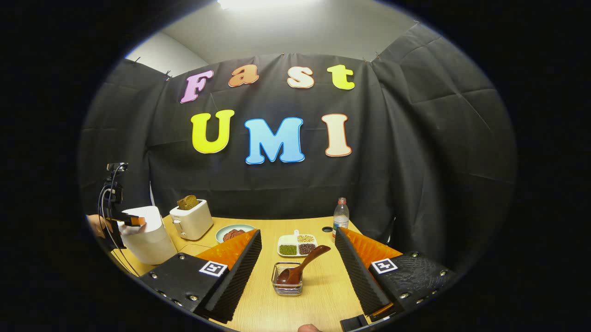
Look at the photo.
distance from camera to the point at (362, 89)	84.3 cm
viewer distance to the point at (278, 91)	86.2 cm
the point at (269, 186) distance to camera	88.0 cm
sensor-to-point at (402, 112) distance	65.9 cm
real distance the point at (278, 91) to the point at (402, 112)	80.3 cm
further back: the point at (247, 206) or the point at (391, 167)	the point at (247, 206)
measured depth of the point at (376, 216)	77.1 cm
